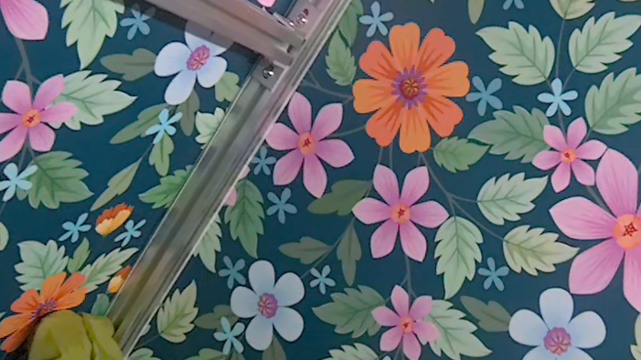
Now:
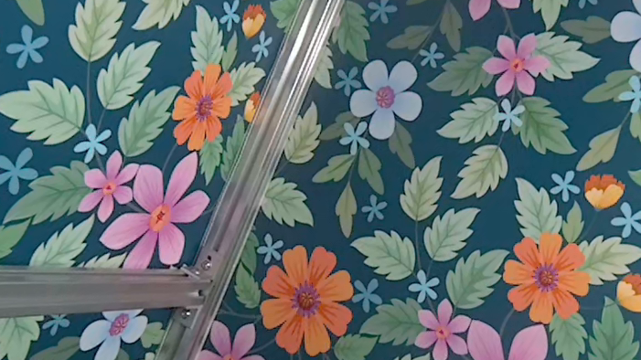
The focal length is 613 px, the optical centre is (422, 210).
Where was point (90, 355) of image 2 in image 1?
[162, 84]
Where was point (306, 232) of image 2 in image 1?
[424, 8]
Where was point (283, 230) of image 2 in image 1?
[395, 1]
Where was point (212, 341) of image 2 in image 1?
[290, 114]
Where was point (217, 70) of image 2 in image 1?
out of view
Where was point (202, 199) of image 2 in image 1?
out of view
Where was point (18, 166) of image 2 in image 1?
out of view
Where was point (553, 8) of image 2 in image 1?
out of view
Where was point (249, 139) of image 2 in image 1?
out of view
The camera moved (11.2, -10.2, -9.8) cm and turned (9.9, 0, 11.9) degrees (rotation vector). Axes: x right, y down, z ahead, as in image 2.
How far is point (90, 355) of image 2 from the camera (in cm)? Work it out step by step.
Match in image 1: (162, 84)
Lens distortion: small, but non-square pixels can throw off triangulation
Depth by eye ≈ 63.0 cm
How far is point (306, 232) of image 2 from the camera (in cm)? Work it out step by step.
Match in image 1: (424, 8)
Lens distortion: small, but non-square pixels can throw off triangulation
Depth by eye ≈ 72.8 cm
